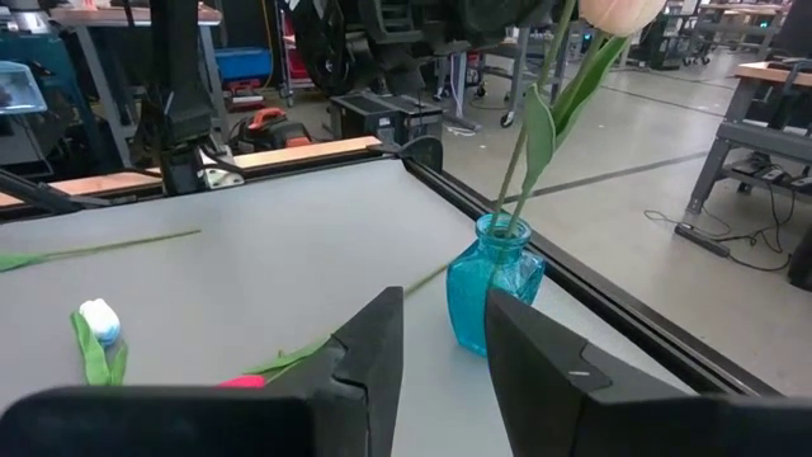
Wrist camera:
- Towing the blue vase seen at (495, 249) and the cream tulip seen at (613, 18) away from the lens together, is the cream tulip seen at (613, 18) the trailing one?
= yes
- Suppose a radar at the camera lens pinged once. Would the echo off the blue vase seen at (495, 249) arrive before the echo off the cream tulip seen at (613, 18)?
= no
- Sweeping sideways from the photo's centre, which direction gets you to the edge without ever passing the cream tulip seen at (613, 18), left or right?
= left
